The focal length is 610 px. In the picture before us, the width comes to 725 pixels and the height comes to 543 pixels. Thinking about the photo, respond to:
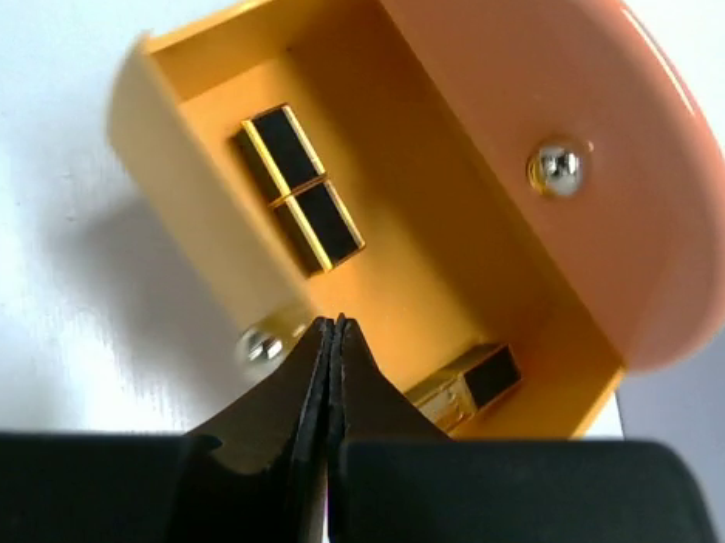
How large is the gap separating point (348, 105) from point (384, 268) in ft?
0.282

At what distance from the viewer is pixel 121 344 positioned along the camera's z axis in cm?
33.0

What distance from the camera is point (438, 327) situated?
0.320 m

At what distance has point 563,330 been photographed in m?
0.333

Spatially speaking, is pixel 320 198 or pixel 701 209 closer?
pixel 701 209

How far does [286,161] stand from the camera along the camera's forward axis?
0.264 m

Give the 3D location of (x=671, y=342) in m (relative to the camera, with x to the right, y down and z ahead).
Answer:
(0.130, 0.030, 0.253)

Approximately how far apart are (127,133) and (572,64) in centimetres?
16.3

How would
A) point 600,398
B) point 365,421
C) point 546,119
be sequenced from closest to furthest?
point 365,421
point 546,119
point 600,398

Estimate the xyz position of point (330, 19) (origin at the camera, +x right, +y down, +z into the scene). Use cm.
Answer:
(-1.6, -12.1, 29.0)

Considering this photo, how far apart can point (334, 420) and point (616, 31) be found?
0.535 ft

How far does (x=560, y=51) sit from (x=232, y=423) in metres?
0.174

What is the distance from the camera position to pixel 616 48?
0.191m

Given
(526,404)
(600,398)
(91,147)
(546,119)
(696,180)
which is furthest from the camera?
(91,147)

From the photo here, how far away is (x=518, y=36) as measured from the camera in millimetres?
209

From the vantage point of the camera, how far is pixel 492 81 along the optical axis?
0.226 metres

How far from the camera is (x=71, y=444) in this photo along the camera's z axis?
34 millimetres

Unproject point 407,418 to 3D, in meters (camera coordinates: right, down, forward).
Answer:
(0.006, 0.021, 0.086)

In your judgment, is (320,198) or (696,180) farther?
(320,198)

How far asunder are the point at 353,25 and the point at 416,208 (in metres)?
0.102

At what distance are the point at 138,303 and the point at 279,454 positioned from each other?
29.2 centimetres

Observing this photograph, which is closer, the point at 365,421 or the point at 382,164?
the point at 365,421

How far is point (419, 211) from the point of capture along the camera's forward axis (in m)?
0.324
